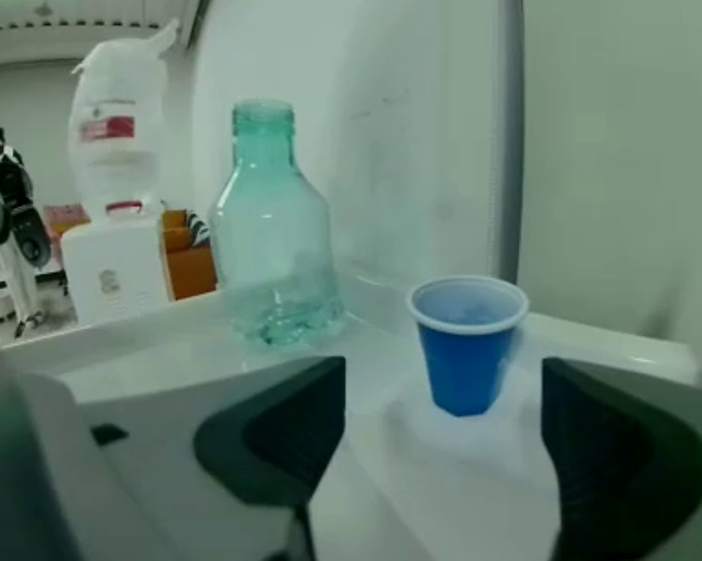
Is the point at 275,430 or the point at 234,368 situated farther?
the point at 234,368

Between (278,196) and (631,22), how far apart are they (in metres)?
0.426

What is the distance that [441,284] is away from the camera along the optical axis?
18.7 cm

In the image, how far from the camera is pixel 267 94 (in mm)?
560

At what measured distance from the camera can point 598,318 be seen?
0.792 ft

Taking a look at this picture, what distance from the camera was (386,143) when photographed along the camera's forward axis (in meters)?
0.275

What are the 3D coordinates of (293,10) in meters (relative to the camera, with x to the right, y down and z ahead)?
(-0.160, -0.525, 0.414)

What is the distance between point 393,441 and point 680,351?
0.226 meters

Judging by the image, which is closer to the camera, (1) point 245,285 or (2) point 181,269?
(1) point 245,285

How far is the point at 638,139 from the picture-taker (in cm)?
15.4

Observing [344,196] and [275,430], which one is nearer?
[275,430]

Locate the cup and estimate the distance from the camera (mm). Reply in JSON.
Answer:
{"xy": [467, 340], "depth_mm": 140}

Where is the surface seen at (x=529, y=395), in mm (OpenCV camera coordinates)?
(121, 90, 169)

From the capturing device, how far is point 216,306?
0.371 meters

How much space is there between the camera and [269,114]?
242 millimetres

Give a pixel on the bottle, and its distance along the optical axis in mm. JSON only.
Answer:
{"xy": [273, 238], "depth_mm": 261}

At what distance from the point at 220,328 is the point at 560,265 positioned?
41.3cm

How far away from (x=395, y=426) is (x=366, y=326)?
13.7 cm

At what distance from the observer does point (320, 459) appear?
0.085m
